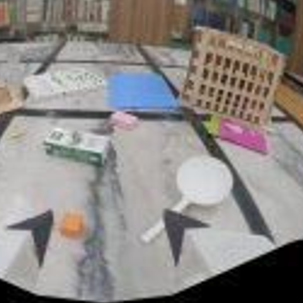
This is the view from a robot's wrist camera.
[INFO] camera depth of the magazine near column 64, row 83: 27.4 inches
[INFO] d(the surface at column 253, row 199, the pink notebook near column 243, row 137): 9.8 inches
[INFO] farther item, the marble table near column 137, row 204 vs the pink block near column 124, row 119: the pink block
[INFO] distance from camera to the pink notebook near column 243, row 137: 24.2 inches
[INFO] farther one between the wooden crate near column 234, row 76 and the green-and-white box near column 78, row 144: the wooden crate
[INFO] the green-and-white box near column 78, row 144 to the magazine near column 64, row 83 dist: 15.7 inches
